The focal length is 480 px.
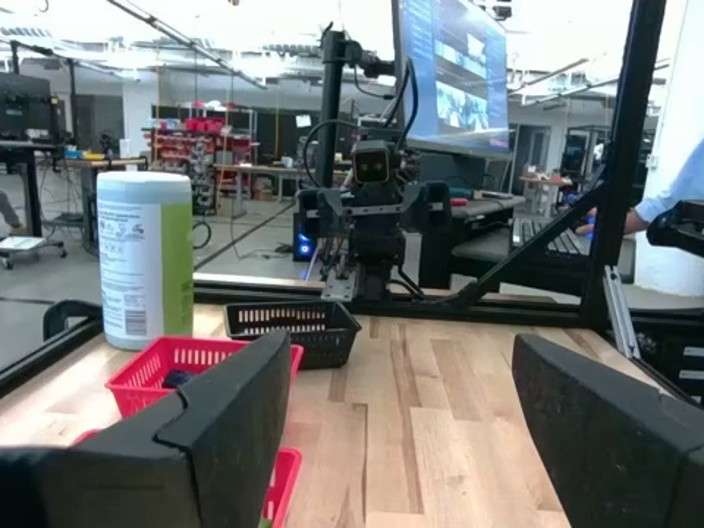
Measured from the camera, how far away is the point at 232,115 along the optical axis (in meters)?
4.027

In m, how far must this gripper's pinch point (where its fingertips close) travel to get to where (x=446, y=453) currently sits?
0.288

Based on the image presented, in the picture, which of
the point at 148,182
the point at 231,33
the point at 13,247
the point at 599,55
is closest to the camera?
the point at 148,182

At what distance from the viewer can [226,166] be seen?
394.0 centimetres

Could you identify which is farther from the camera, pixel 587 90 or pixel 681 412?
pixel 587 90

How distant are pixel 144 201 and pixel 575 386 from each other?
1.523 feet

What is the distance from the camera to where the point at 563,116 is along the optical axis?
374.1 cm

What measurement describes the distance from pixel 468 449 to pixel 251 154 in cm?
391.5

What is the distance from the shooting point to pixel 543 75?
143.95 inches

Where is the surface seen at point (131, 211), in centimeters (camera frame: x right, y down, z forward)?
(-21.6, -5.1, 46.8)

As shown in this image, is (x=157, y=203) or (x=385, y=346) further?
(x=385, y=346)

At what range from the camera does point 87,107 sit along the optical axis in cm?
412.7

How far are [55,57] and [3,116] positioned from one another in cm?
138.7

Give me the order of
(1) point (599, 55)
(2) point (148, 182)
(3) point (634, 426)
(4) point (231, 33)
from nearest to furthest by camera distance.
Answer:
(3) point (634, 426), (2) point (148, 182), (1) point (599, 55), (4) point (231, 33)

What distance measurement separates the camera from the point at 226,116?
401.9 cm

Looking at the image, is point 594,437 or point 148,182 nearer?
point 594,437

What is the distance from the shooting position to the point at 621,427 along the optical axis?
69 millimetres

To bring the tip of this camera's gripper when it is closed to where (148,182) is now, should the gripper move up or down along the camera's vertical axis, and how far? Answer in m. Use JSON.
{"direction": "up", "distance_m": 0.100}

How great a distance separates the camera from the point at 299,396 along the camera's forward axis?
42.5 centimetres

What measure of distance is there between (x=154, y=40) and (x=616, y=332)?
14.433 ft

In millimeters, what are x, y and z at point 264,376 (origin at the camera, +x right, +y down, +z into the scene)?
(-15, 20, 85)

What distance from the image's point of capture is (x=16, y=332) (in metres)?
2.056

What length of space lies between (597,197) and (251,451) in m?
0.712

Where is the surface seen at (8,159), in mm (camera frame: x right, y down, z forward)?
(-2183, -666, 3029)

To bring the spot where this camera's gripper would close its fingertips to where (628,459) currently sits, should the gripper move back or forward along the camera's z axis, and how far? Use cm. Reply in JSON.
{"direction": "back", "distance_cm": 4.2}

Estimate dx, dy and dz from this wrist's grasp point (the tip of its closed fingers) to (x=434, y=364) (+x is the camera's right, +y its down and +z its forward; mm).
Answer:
(74, 84, 382)

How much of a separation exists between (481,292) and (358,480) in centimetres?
38.3
